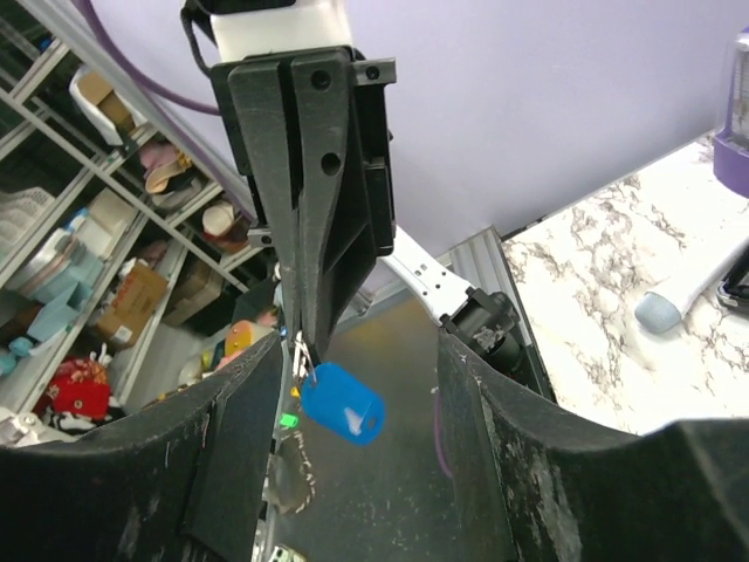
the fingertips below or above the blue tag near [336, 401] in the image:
above
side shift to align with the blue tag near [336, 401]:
left by 0.4 inches
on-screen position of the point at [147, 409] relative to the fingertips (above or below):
below
